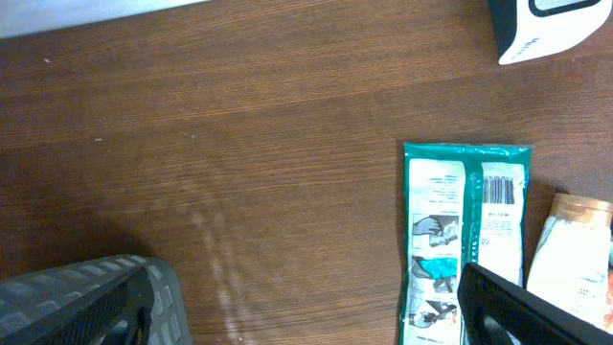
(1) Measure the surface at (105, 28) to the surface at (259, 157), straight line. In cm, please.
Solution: The vector from the surface at (105, 28) to the surface at (259, 157) has a length of 26.5 cm.
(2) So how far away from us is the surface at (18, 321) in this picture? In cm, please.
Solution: The depth at the surface at (18, 321) is 18.9 cm.
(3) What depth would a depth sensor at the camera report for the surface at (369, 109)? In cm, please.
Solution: The picture puts the surface at (369, 109) at a depth of 37.6 cm.
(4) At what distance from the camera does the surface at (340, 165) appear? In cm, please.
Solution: The surface at (340, 165) is at a depth of 37.5 cm.
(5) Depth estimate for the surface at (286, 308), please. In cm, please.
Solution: The surface at (286, 308) has a depth from the camera of 37.2 cm.
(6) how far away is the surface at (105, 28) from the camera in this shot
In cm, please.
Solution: The depth of the surface at (105, 28) is 40.0 cm.
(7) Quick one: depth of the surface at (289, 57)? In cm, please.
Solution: The surface at (289, 57) has a depth from the camera of 38.4 cm.
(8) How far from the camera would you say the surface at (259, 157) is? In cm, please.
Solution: Judging by eye, the surface at (259, 157) is 38.1 cm from the camera.
